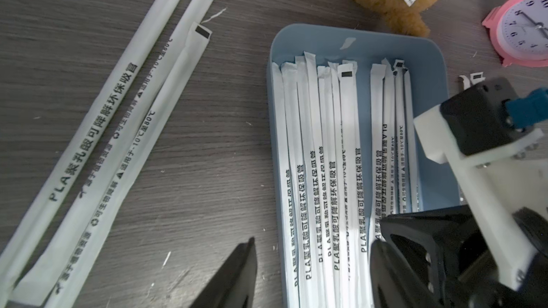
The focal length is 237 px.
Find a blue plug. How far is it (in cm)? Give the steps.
Location: (529, 105)
Endpoints: (526, 96), (537, 122)
Size in the image = √((537 - 526)² + (122 - 96)²) = 28 px
Physical size ≈ 1.3 cm
Depth = focal length × physical size / size in the image = 237 × 1.3 / 28 = 11.0 cm
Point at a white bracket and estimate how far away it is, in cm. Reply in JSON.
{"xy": [478, 182], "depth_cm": 12.3}
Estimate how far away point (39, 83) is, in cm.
14.6
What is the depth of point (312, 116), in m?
0.209
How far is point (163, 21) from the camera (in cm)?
17.7
